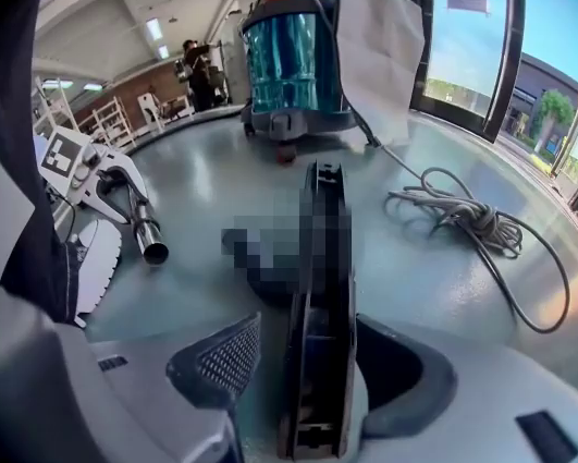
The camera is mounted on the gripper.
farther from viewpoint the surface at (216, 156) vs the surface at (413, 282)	surface at (216, 156)
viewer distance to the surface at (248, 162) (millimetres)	376
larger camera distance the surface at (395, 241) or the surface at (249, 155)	surface at (249, 155)
